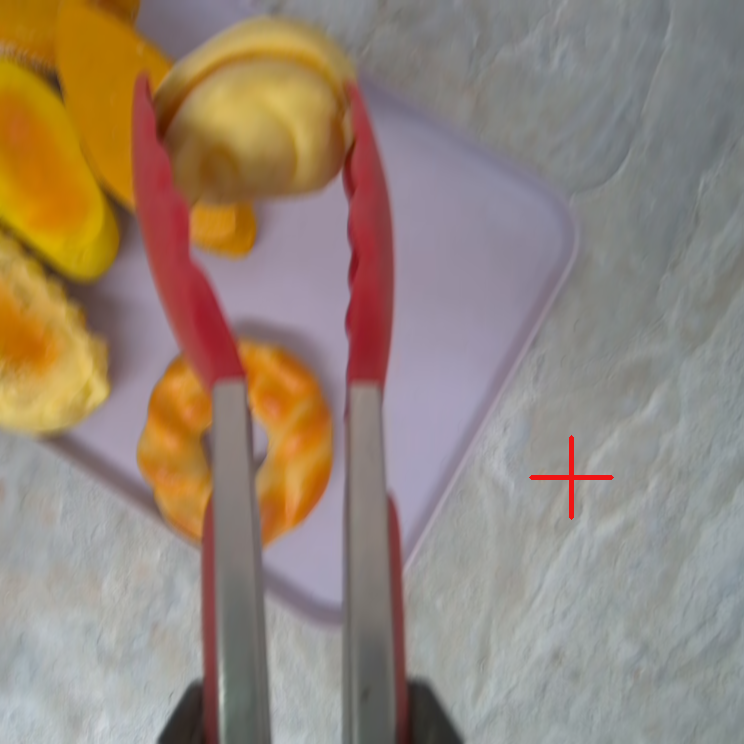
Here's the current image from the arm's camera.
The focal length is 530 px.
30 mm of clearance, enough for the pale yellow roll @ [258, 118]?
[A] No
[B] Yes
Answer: A
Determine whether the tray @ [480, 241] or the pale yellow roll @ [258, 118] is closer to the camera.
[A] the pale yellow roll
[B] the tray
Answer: A
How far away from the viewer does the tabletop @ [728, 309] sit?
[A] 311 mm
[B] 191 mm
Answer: A
